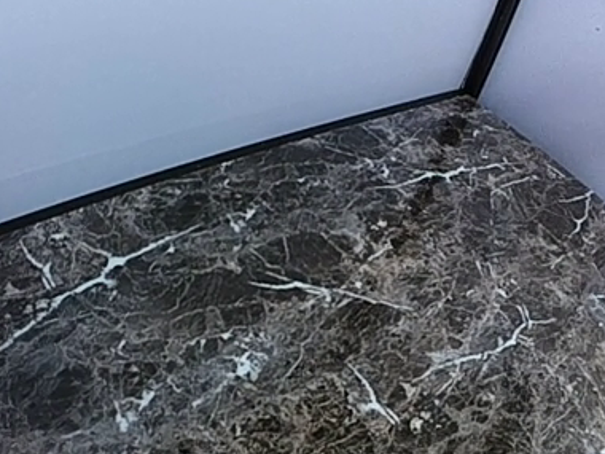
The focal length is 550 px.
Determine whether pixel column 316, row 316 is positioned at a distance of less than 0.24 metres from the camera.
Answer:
No
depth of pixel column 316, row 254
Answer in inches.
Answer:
~22.8 inches
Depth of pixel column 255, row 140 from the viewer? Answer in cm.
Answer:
~72.6 centimetres
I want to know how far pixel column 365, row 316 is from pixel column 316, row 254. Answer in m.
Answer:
~0.088 metres
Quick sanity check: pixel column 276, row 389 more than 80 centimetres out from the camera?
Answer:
No
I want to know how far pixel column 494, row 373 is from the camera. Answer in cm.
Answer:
~52.2 centimetres
